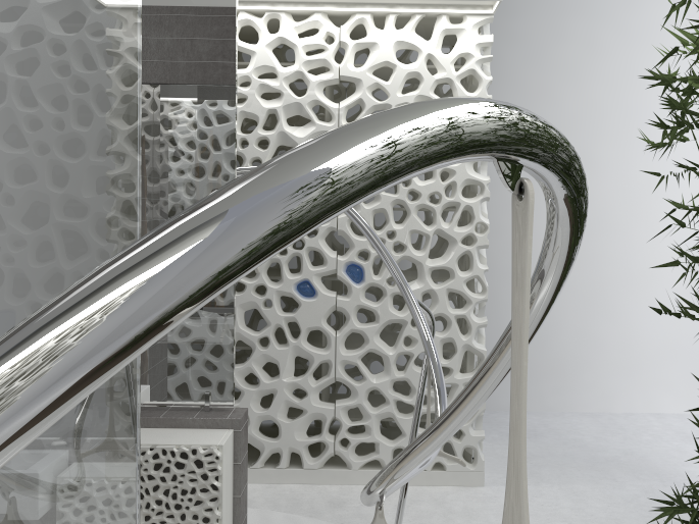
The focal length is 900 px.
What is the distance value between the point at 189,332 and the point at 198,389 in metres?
0.24

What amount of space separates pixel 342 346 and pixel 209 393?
92.0 inches

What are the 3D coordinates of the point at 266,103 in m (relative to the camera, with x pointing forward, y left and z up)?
(5.94, 0.54, 1.04)

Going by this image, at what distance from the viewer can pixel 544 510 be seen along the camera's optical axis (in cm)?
555

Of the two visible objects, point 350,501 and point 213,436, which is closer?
point 213,436

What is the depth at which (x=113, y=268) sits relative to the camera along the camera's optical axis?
557 mm

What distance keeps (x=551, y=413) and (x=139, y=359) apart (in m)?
6.61

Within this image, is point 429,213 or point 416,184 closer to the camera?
point 416,184

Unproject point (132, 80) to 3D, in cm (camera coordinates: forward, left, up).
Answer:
(199, 47, 40)

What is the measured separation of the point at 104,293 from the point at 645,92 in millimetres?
8155

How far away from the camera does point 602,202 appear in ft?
26.6

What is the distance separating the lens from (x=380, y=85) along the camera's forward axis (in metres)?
5.89

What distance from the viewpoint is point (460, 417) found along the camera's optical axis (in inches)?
86.4

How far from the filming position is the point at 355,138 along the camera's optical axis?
0.67m

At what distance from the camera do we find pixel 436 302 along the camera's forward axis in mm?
5970

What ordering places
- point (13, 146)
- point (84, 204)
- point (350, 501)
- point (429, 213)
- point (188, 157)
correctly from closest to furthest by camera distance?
point (13, 146) < point (84, 204) < point (188, 157) < point (350, 501) < point (429, 213)

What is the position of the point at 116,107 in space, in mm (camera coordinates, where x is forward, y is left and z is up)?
(1882, 479, 319)

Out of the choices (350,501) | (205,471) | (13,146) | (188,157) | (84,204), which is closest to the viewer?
(13,146)

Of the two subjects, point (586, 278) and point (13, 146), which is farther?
point (586, 278)

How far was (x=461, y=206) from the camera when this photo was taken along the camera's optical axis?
591 cm

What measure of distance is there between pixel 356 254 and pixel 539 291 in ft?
14.4

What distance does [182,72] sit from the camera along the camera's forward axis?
3681 mm

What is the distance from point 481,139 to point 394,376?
528 cm
